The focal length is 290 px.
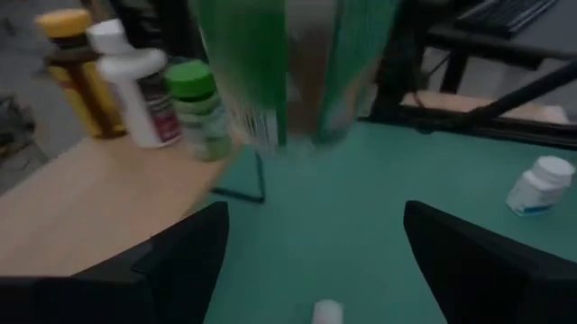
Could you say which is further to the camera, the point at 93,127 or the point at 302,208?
the point at 302,208

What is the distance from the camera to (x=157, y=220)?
0.259 m

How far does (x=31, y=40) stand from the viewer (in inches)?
133.81

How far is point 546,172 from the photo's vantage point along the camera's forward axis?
0.371m

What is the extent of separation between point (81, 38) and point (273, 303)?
0.353 metres

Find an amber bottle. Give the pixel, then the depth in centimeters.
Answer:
(77, 63), 29.7 centimeters

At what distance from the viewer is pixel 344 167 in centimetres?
50.5

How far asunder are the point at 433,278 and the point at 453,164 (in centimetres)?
47.1

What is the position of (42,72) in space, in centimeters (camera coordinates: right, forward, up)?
(-244.4, 284.2, 90.9)

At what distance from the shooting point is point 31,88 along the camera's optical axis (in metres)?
2.592

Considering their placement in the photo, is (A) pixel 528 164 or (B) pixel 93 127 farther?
(A) pixel 528 164

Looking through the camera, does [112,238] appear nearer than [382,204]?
Yes

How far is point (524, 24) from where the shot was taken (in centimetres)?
77.4

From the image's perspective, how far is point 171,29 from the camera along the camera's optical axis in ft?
0.567

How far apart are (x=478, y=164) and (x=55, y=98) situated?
3.067m

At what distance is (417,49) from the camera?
1.723ft

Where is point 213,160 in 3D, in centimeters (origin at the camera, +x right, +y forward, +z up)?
(-8.4, 31.4, 0.4)

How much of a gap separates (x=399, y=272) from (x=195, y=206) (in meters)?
0.259
